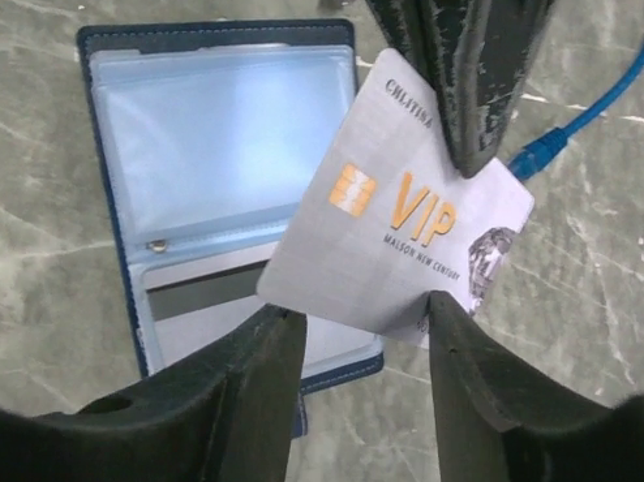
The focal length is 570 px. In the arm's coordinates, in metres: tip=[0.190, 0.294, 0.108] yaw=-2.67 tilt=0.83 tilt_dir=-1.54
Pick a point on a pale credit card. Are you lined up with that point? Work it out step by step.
Pale credit card: at (404, 229)
Going straight down, the gripper lands at: (363, 301)
Error right in the picture ≈ 0.003 m
Error up in the picture ≈ 0.021 m
Picture right, in the arm's axes = (cos(yaw), sin(yaw)) = (cos(-2.67), sin(-2.67)) = (-0.891, -0.454)
Picture up, in the arm's axes = (-sin(yaw), cos(yaw)) = (0.454, -0.891)
Move = error right · picture right + error up · picture up = 0.003 · (-0.891, -0.454) + 0.021 · (0.454, -0.891) = (0.007, -0.020) m
Goal = tip + move = (0.190, 0.294) + (0.007, -0.020) = (0.197, 0.274) m
Distance to move = √(0.007² + (-0.020)²) = 0.021 m
Lined up (within 0.02 m)? 0.021 ≥ 0.02, so no
